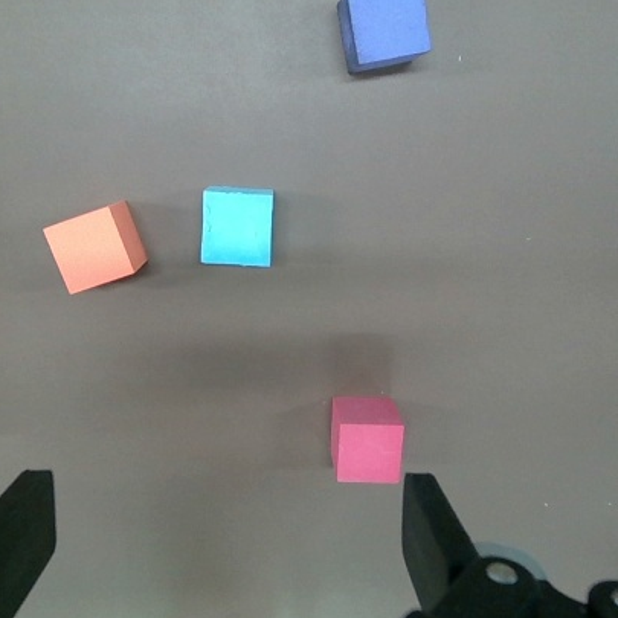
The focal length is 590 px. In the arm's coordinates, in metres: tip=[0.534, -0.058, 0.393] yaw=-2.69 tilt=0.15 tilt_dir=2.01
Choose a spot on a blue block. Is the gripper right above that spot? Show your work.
Blue block: pixel (383, 23)
Going straight down, the gripper lands at: (256, 243)
Gap right in the image ≈ 0.103 m
Gap up in the image ≈ 0.172 m
Image right, in the arm's axes = (cos(yaw), sin(yaw)) = (cos(-2.69), sin(-2.69)) = (-0.900, -0.436)
Image up, in the arm's axes = (-sin(yaw), cos(yaw)) = (0.436, -0.900)
Move = gap right · image right + gap up · image up = 0.103 · (-0.900, -0.436) + 0.172 · (0.436, -0.900) = (-0.018, -0.200) m
Target = tip + move = (0.534, -0.058) + (-0.018, -0.200) = (0.516, -0.258) m
Distance to move = √((-0.018)² + (-0.200)²) = 0.201 m
Lined up (within 0.02 m)? 0.201 ≥ 0.02, so no
